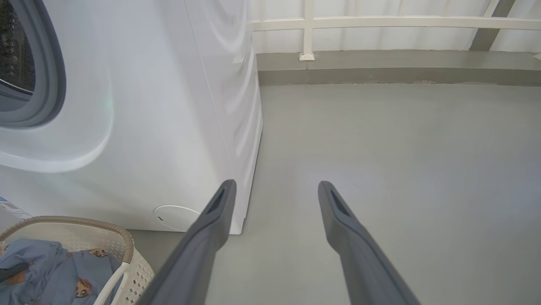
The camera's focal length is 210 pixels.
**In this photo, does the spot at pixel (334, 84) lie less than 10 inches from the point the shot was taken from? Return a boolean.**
False

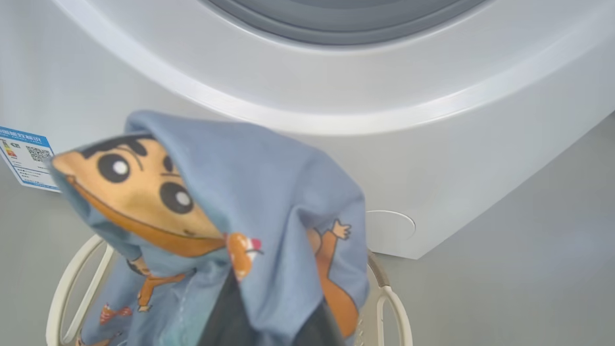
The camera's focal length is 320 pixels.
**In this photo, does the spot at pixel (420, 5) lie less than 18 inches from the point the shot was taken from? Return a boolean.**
True

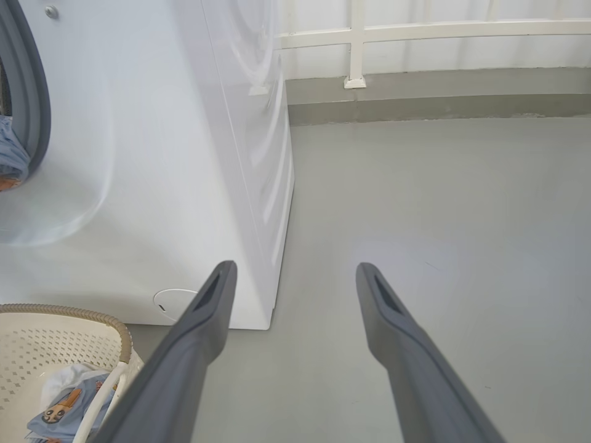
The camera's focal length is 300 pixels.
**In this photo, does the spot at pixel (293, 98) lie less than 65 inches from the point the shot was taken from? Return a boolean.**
True

